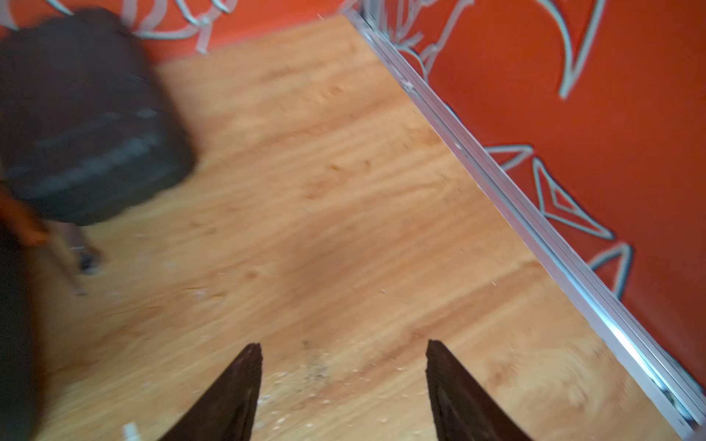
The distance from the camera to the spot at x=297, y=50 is 38 cm.
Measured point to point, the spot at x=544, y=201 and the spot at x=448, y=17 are 26 cm apart.
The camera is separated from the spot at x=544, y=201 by 32 cm.
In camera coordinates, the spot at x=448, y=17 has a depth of 34 cm.
